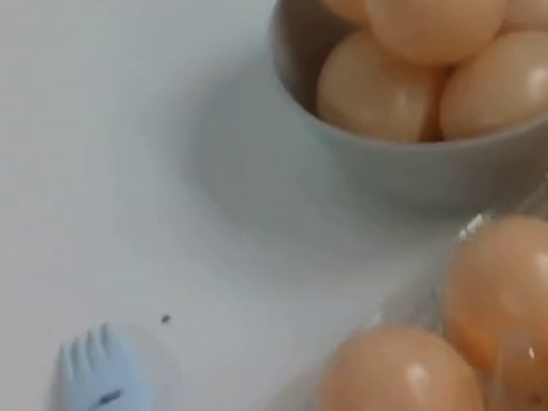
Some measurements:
The depth of the blue fork at [110, 406] is 39.4 centimetres.
The depth of the point at [328, 396] is 32.7 centimetres.
The depth of the point at [301, 203] is 44.4 centimetres.
The depth of the point at [199, 246] is 44.5 centimetres.
The depth of the point at [275, 18] is 41.1 centimetres.
The depth of the point at [81, 360] is 41.7 centimetres.
The distance from the camera to the point at [533, 282] comes out to 33.4 centimetres.
The depth of the point at [266, 311] is 41.6 centimetres.
